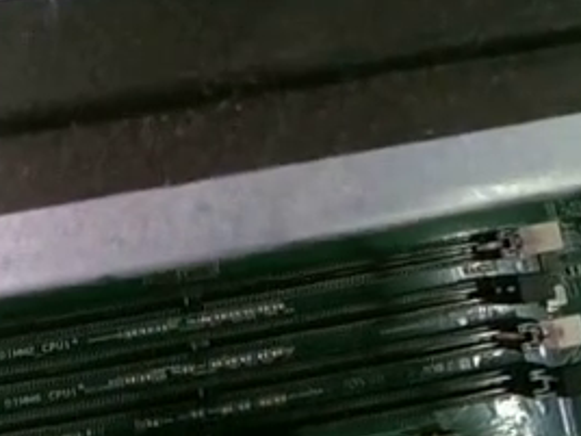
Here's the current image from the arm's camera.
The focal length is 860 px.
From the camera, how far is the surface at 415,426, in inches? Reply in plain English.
The surface at 415,426 sits 8.0 inches from the camera.
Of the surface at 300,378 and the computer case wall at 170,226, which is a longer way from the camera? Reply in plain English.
In terms of distance to the camera, between the surface at 300,378 and the computer case wall at 170,226 the larger belongs to the surface at 300,378.
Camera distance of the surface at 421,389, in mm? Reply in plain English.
The depth of the surface at 421,389 is 204 millimetres.
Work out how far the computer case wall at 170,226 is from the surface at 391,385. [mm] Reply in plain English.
The segment joining the computer case wall at 170,226 and the surface at 391,385 has a length of 157 millimetres.
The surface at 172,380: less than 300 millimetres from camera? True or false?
True
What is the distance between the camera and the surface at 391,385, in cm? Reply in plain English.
The camera sees the surface at 391,385 at a depth of 20.3 centimetres.
